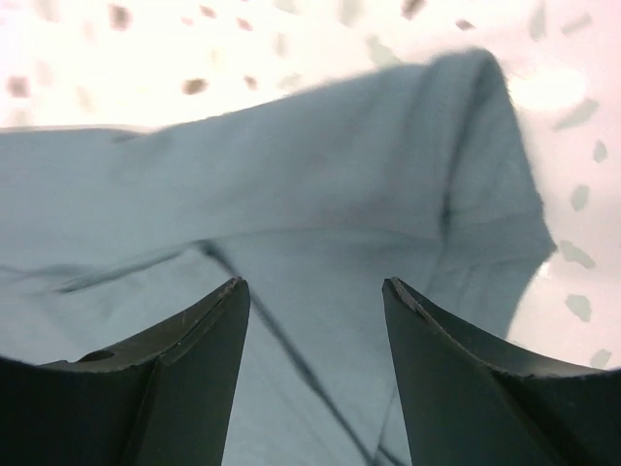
depth from camera for point (531, 188) 16.9 cm or so.
depth from camera for point (566, 224) 17.0 cm or so.
depth from camera for point (147, 348) 7.8 cm or so.
depth from camera for point (81, 143) 22.1 cm or so.
depth from camera for point (256, 216) 20.7 cm or so.
depth from camera for point (562, 209) 16.8 cm or so.
How far from the camera would you say point (519, 95) is? It's about 16.0 cm away.
how far point (147, 348) from point (81, 143) Best guess: 19.3 cm.
